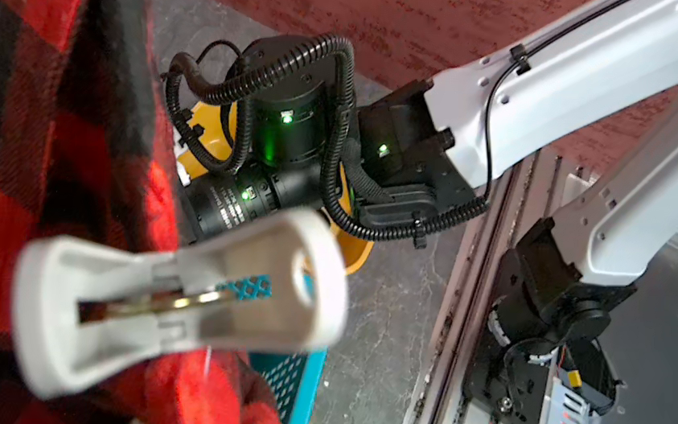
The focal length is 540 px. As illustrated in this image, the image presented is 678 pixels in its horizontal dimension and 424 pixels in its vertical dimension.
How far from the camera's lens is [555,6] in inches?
28.93

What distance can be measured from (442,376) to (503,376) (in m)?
0.058

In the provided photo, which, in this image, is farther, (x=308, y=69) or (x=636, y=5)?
(x=636, y=5)

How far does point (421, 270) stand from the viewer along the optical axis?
66.4cm

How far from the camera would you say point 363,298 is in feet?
2.020

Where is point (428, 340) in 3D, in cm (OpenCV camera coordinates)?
(8.5, 12.3, 61.5)

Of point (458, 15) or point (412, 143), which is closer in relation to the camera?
point (412, 143)

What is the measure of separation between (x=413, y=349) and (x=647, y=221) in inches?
9.76

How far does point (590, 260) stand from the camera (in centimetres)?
47.8

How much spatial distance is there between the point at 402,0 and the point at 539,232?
399 mm

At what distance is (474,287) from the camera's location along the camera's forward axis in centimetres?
67.6

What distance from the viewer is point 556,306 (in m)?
0.540

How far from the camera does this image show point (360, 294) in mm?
616

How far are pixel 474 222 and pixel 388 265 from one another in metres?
0.149

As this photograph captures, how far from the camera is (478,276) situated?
0.689m

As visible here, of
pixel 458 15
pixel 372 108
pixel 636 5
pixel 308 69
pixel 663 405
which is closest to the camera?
pixel 308 69

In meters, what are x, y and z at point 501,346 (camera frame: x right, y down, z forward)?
(0.158, 0.126, 0.621)
